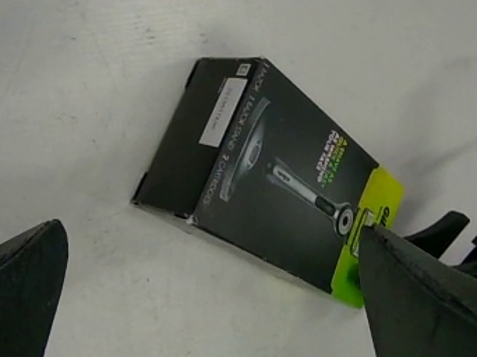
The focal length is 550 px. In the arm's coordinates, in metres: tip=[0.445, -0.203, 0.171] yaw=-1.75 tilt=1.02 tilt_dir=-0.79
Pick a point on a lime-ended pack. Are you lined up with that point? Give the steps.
Lime-ended pack: at (253, 166)
Going straight down, the gripper lands at: (6, 175)
Gap right in the picture ≈ 0.111 m
Gap up in the picture ≈ 0.002 m
Picture right, in the arm's axes = (cos(yaw), sin(yaw)) = (cos(-1.75), sin(-1.75)) = (-0.178, -0.984)
Picture up, in the arm's axes = (-sin(yaw), cos(yaw)) = (0.984, -0.178)
Move = gap right × picture right + gap up × picture up = 0.111 × (-0.178, -0.984) + 0.002 × (0.984, -0.178) = (-0.018, -0.110) m
New position = tip + move = (0.445, -0.203) + (-0.018, -0.110) = (0.427, -0.313) m
Length of the move = √((-0.018)² + (-0.110)²) = 0.111 m
Lined up (within 0.02 m)? 0.111 ≥ 0.02, so no
